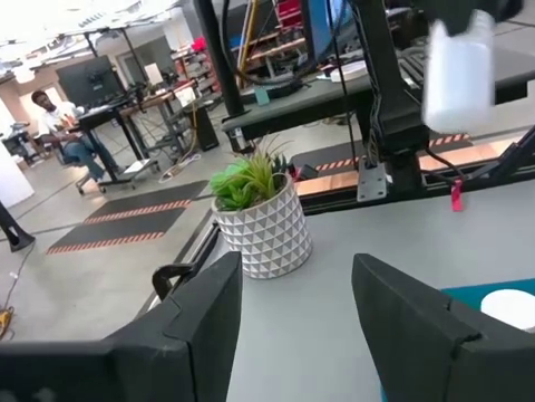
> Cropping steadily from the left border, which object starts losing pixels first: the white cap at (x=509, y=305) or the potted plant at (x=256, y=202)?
the potted plant
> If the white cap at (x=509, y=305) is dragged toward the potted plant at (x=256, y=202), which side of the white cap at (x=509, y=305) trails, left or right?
right
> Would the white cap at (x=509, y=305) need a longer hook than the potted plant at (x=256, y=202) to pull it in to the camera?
no
